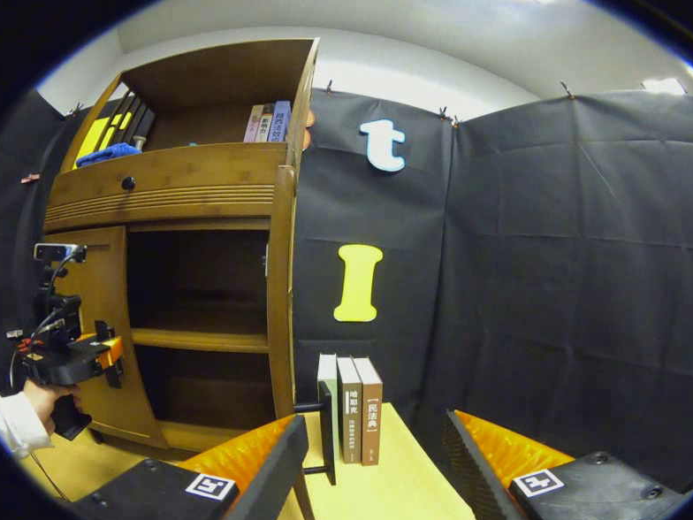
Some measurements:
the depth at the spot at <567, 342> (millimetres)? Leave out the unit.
593
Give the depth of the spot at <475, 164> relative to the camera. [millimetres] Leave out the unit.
1048
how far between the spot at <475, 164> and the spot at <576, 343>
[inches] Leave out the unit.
34.3
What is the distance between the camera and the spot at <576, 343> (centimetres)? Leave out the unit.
56.3
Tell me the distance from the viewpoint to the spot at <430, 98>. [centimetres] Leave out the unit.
119.8
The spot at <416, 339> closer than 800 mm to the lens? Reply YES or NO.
NO
